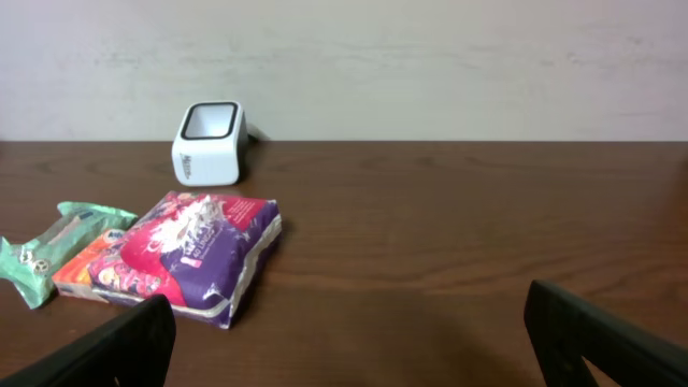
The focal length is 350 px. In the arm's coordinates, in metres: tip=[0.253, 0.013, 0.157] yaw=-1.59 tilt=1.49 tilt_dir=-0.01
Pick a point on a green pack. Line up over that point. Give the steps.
Green pack: at (32, 259)
Where the gripper would land: below the picture
Error right in the picture ≈ -0.281 m
Error up in the picture ≈ 0.173 m
Picture right, in the arm's axes = (cos(yaw), sin(yaw)) = (cos(-1.59), sin(-1.59)) = (-0.019, -1.000)
Picture up, in the arm's axes = (-sin(yaw), cos(yaw)) = (1.000, -0.019)
Move = error right × picture right + error up × picture up = -0.281 × (-0.019, -1.000) + 0.173 × (1.000, -0.019) = (0.178, 0.278) m
Target = tip + move = (0.253, 0.013) + (0.178, 0.278) = (0.431, 0.291) m
Length of the move = √(0.178² + 0.278²) = 0.330 m
Already lined up (within 0.02 m)? 0.330 ≥ 0.02, so no
